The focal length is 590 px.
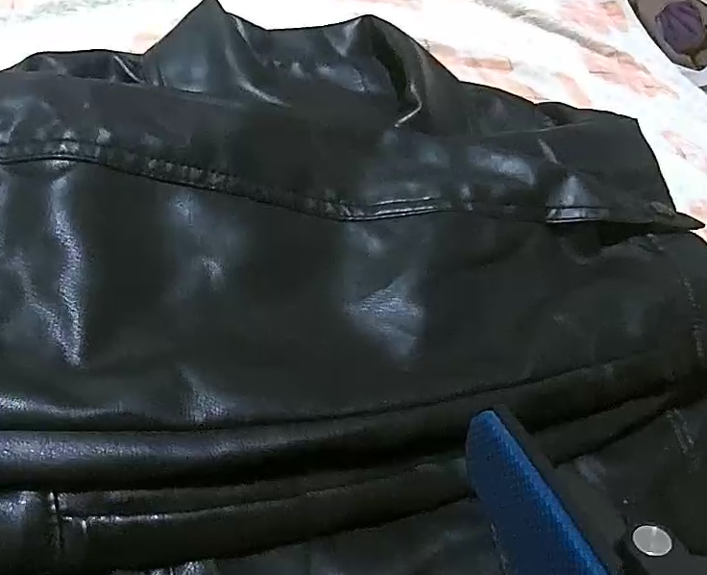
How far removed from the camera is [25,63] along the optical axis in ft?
0.786

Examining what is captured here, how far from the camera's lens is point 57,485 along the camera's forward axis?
0.135 meters

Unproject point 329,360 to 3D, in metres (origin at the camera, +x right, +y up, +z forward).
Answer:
(-0.007, -0.023, 0.184)

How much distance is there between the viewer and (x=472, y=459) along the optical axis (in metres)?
0.120

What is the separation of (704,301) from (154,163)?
0.262 metres

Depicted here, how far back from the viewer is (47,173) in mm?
183

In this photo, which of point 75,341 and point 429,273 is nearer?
point 75,341

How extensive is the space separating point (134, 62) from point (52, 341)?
0.621 feet

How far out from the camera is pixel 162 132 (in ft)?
0.705

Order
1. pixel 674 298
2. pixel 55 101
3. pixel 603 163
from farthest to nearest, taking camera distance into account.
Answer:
pixel 603 163, pixel 674 298, pixel 55 101

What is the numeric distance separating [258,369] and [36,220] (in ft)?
0.290

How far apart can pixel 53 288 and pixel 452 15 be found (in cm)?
46.9

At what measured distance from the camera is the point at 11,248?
0.535 ft

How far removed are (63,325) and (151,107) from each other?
106 millimetres

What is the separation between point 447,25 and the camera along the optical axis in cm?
48.8

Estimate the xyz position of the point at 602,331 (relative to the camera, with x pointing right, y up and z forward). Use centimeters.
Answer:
(10.6, -1.9, 23.3)

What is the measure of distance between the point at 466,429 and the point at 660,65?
64.3cm

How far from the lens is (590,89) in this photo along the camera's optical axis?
19.57 inches

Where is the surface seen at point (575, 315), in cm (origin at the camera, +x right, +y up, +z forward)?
(9.4, -1.3, 23.6)

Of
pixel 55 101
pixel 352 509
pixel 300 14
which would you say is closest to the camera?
pixel 352 509

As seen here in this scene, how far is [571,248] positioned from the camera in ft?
0.896

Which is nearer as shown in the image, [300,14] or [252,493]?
[252,493]
